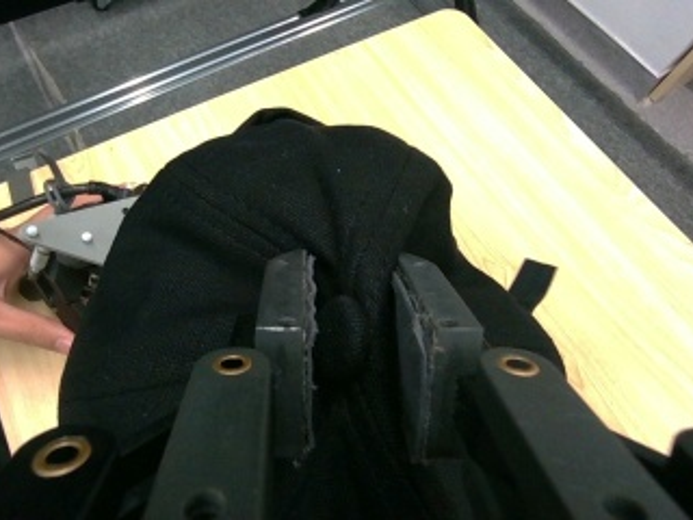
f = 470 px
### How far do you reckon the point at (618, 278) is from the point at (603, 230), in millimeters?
49 mm.

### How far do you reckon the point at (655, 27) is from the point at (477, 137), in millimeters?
1142 mm.

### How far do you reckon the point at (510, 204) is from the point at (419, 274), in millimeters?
399 mm.

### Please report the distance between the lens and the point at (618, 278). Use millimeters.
446 mm.

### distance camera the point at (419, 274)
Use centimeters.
9.9 cm.

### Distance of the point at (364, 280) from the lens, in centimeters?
10.5 cm.

